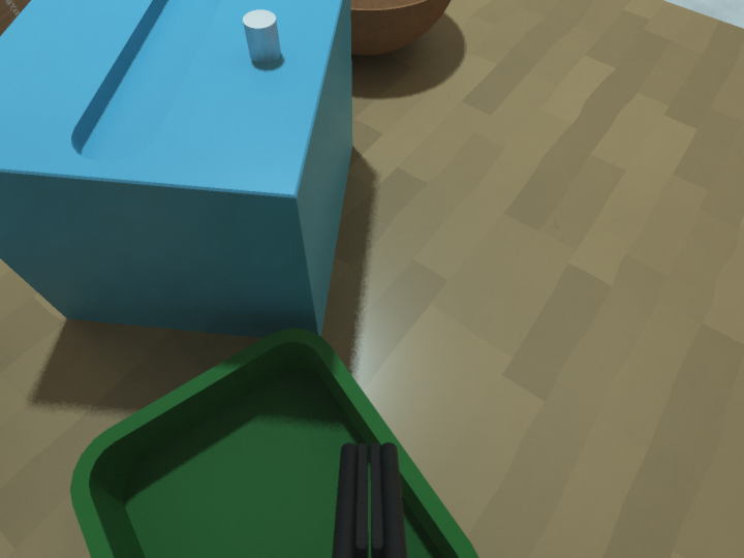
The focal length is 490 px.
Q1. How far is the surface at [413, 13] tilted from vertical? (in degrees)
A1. About 5°

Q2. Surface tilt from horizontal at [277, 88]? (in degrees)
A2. About 0°

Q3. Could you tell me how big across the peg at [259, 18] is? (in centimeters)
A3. About 0.8 cm

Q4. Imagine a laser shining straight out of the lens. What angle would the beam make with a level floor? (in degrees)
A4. About 58°

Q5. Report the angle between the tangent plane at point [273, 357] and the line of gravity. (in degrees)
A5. About 0°

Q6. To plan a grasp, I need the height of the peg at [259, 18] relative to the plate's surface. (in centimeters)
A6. About 1.0 cm

